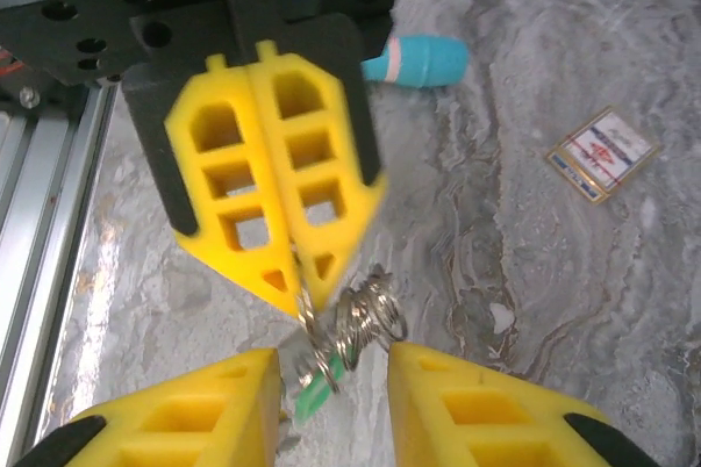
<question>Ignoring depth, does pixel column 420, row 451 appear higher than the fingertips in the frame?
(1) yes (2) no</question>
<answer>2</answer>
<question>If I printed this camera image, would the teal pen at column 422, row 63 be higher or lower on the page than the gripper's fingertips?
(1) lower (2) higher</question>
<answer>2</answer>
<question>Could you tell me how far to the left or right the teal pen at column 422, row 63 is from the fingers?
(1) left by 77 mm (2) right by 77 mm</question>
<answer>2</answer>
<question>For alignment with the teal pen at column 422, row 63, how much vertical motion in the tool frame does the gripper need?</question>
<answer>Up by 10 mm</answer>
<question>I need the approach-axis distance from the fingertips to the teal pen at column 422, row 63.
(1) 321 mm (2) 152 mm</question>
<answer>1</answer>
